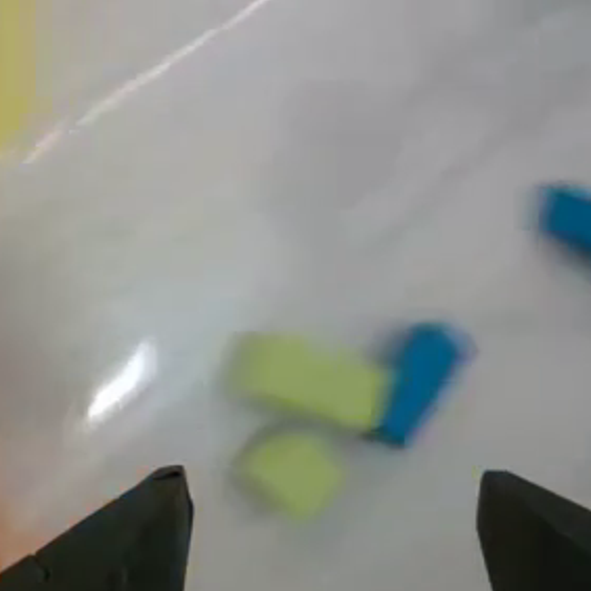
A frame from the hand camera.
**In this photo, which edge of the small square yellow-green block @ (327, 384) faces toward the dark blue block @ (426, 359): right or left?
1) right
2) left**
1) right

**To separate the dark blue block @ (426, 359) from the small square yellow-green block @ (327, 384) by inserting the gripper between them, on which side of the dark blue block @ (426, 359) does it enter in the image, right or left?
1) left
2) right**
1) left

